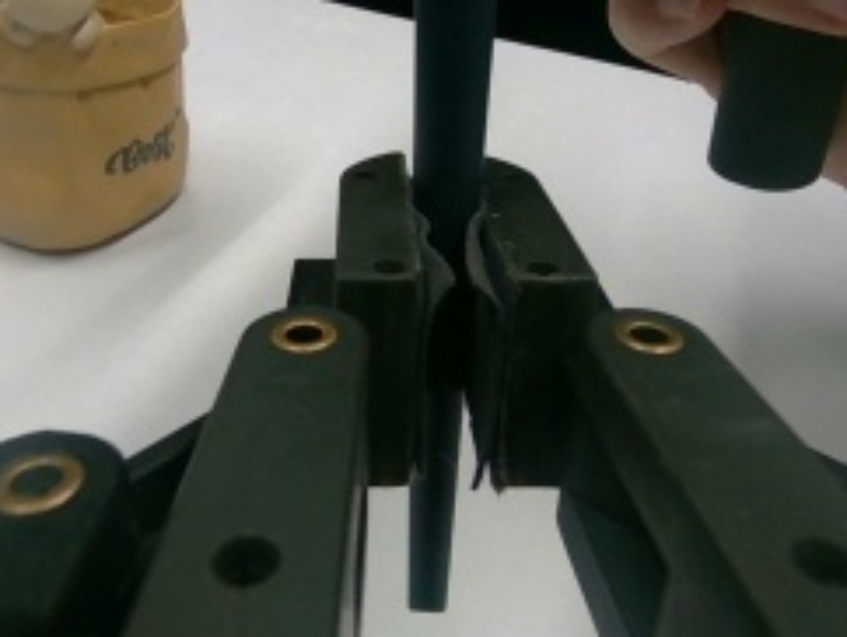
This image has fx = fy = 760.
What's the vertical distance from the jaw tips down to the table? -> 0.105 m
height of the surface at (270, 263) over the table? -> 0.000 m
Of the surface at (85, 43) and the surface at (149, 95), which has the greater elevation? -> The surface at (85, 43)
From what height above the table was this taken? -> 0.161 m
